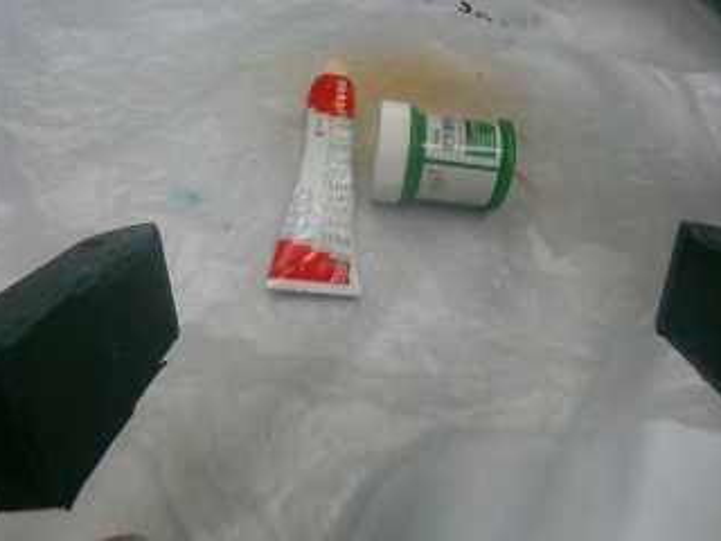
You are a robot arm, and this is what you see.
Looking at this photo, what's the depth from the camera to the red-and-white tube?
That's 19.6 centimetres.
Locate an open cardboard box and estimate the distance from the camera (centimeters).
I can't see the open cardboard box here.
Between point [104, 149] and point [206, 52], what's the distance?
It's about 8.6 centimetres.
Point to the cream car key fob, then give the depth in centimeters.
This image doesn't seem to have a cream car key fob in it.
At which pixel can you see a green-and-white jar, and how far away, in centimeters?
[444, 156], 18.9 centimetres
